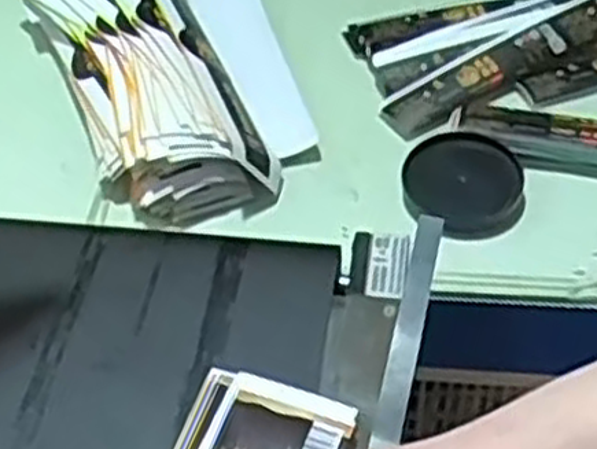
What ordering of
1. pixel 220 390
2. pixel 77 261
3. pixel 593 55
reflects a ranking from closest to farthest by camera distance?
pixel 220 390 < pixel 77 261 < pixel 593 55

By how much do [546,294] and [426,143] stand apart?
0.155m

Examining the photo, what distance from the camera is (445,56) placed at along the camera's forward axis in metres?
0.841

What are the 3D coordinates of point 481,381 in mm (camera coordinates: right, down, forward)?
(142, 122, 770)

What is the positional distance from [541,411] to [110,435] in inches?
9.18

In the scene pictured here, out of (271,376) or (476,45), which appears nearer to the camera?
(271,376)

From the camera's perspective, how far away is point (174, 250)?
0.609 m

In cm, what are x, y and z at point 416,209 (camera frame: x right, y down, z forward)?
(8.8, -1.1, 73.7)

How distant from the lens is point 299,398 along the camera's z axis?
0.520 meters

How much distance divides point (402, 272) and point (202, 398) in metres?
0.142

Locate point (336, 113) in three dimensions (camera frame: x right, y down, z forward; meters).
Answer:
(0.032, -0.092, 0.811)

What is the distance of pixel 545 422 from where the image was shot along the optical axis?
0.401 meters

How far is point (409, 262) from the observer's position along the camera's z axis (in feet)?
1.943

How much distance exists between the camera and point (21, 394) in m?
0.535

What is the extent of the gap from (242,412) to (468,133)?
0.349 m

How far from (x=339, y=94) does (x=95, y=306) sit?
1.119 ft

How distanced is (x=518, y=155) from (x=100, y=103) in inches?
13.09

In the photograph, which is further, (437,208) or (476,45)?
(476,45)

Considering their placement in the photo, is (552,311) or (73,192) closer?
(552,311)

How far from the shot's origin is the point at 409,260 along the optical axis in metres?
0.593

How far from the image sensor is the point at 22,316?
577 mm

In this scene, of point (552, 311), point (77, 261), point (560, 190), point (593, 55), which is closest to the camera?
point (77, 261)

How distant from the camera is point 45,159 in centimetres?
80.6
